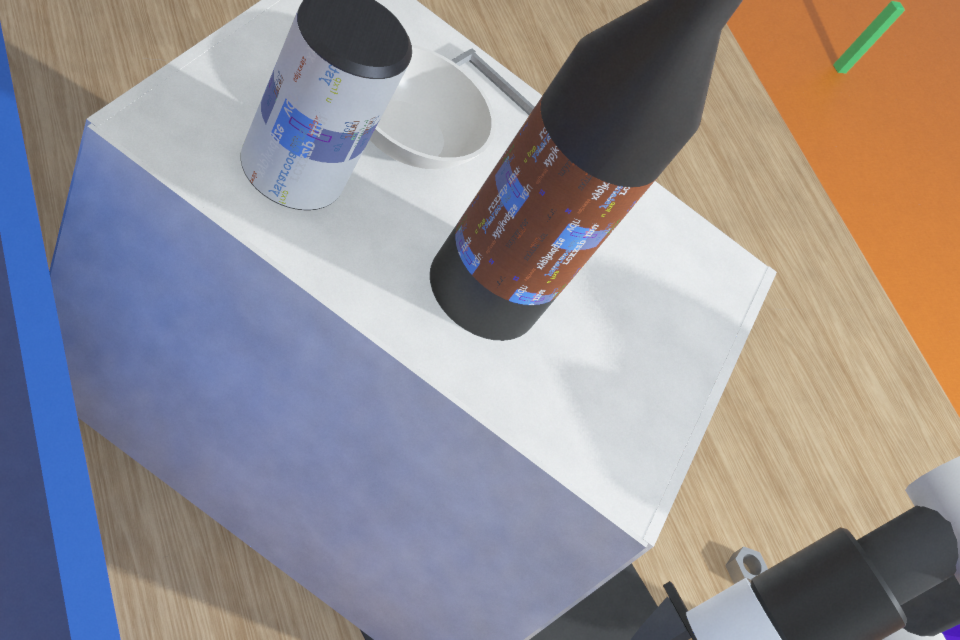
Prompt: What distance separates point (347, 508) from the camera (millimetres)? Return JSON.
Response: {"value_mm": 761}

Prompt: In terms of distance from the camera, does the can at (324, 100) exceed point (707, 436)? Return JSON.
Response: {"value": false}

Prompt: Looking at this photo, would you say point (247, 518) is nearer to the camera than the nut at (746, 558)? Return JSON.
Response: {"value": true}

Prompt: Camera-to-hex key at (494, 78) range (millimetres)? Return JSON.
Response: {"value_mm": 825}

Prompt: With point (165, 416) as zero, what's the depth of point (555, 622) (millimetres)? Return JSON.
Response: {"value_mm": 137}

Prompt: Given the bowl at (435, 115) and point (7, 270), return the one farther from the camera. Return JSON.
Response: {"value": "bowl at (435, 115)"}

